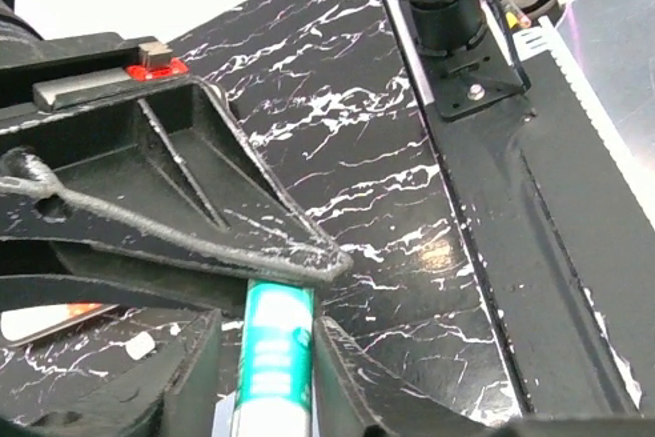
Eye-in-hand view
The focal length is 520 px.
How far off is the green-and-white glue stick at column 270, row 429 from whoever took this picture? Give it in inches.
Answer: 4 in
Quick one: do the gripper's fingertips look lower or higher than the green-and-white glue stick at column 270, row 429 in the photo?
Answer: higher
